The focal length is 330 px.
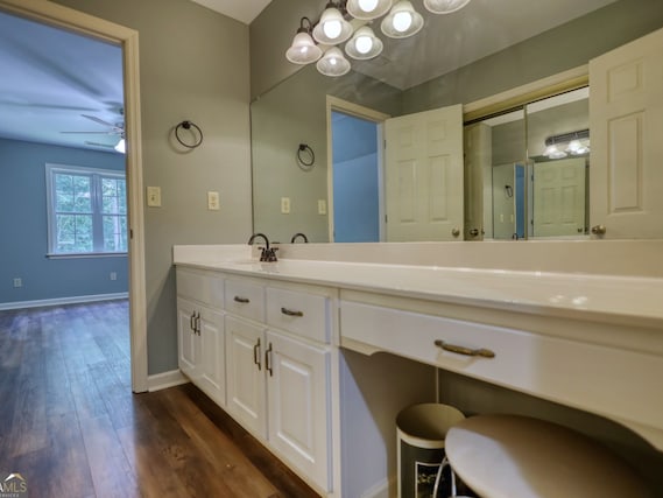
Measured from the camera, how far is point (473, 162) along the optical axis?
4.24 ft

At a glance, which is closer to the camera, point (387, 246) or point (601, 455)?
point (601, 455)

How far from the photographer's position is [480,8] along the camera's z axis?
126 cm

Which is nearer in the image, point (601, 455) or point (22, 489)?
point (601, 455)

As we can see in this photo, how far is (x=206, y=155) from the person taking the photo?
2237mm

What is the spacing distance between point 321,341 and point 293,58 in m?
1.65

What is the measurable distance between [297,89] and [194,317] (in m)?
1.53

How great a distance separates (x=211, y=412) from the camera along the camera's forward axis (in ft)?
5.71

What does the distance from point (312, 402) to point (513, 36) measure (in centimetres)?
143

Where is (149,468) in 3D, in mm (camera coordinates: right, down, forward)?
(-716, 863, 1295)

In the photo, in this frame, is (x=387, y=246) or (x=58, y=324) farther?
(x=58, y=324)

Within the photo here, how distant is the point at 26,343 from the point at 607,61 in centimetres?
424

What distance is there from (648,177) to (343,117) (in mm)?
1336

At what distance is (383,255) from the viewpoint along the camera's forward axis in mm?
1496

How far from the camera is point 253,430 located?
1.37 metres

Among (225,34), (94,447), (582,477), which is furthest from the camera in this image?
(225,34)

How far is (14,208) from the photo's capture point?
447 centimetres

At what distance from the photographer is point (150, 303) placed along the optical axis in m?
2.03

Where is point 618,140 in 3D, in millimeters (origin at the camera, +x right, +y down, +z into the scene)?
(796, -301, 935)

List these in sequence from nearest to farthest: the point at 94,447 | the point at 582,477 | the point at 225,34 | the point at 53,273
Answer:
1. the point at 582,477
2. the point at 94,447
3. the point at 225,34
4. the point at 53,273

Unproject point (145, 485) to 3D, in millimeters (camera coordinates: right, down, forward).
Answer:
(-680, 862, 1198)

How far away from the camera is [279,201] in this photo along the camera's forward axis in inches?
90.0

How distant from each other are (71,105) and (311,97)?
10.3 feet
